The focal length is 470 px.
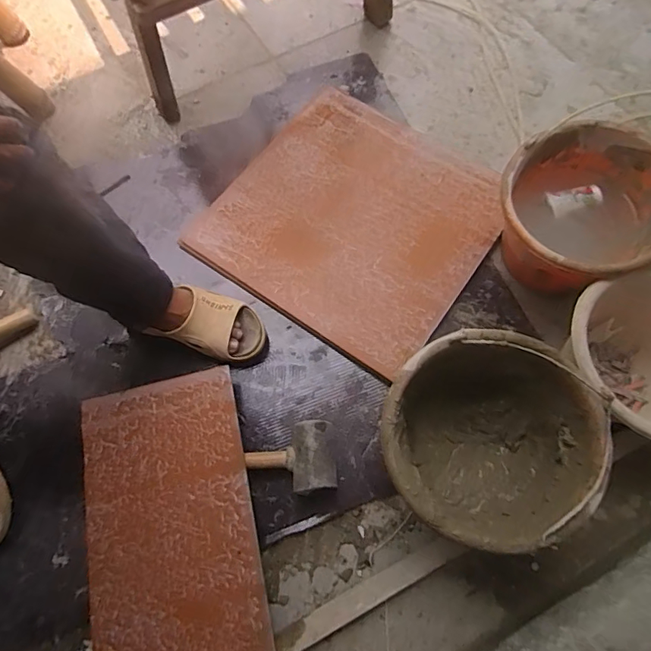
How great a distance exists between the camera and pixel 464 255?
2.903 feet

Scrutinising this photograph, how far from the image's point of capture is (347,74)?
1090 mm

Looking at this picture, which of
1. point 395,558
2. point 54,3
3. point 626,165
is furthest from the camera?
point 54,3

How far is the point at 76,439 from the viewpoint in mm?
784

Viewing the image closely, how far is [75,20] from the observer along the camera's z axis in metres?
1.157

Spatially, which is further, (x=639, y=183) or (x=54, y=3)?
(x=54, y=3)

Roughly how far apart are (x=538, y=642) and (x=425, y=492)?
9.66 inches

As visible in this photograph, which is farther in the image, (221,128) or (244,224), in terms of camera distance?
(221,128)

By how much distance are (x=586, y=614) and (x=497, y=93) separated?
3.339 ft

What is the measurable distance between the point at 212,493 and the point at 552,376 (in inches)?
20.24

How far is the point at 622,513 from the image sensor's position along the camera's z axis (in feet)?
2.437

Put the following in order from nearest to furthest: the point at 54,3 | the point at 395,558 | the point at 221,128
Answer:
the point at 395,558, the point at 221,128, the point at 54,3

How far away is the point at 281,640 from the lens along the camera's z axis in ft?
2.171

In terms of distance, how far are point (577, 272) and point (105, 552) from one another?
2.689 ft

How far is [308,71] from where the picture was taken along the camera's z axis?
109.5 cm

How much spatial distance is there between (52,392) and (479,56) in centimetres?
115.9

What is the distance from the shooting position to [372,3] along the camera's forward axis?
1089 millimetres

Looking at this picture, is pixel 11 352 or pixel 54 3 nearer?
pixel 11 352

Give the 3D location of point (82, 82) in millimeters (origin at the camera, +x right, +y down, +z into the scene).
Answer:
(-566, -566, 1098)

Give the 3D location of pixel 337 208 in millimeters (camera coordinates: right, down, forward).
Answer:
(23, -232, 934)

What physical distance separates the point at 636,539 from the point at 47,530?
0.901m

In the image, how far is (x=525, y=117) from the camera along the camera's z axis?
1041mm

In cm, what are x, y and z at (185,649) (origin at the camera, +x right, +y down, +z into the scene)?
(-19.1, 44.2, 64.3)
